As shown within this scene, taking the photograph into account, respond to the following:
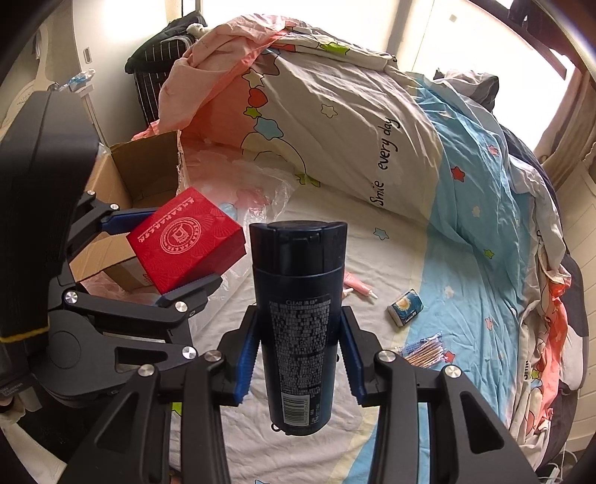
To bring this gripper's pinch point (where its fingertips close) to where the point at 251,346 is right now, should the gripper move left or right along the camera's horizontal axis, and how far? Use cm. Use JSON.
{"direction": "left", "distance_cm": 2.1}

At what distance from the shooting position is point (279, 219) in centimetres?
45.2

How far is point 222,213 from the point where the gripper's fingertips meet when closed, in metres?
0.086

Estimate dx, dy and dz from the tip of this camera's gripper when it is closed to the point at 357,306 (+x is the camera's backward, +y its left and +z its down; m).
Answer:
(-0.249, -0.100, 0.053)

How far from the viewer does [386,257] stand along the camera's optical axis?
43.4cm

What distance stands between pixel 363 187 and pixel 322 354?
42.9 centimetres

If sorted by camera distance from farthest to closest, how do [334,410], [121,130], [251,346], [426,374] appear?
[121,130], [334,410], [251,346], [426,374]

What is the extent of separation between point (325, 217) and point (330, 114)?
0.705 ft

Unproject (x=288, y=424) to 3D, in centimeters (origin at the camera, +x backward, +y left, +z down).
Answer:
(-10.4, 0.6, 9.7)

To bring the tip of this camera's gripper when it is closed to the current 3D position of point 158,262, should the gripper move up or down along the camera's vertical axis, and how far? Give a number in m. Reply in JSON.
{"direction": "up", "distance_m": 0.031}

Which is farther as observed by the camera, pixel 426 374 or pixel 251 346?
pixel 251 346

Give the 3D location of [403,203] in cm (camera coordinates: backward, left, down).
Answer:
(-44.6, -22.6, -11.0)

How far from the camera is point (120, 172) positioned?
0.356 meters

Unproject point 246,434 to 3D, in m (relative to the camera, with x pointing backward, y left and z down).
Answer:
(-0.257, 0.078, 0.269)

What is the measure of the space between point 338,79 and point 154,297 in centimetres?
55.4

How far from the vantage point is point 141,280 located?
318 mm

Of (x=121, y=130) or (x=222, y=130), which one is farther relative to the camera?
(x=121, y=130)

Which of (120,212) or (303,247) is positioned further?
(120,212)

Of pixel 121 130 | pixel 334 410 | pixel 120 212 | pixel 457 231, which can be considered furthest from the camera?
pixel 121 130

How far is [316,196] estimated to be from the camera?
49.3cm

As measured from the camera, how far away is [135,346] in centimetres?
7.6

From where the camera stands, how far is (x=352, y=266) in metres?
0.417

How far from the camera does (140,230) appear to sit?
0.140 meters

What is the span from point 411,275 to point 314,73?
0.478 meters

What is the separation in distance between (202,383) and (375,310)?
363mm

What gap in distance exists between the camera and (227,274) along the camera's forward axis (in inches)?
13.32

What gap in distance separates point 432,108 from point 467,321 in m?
0.475
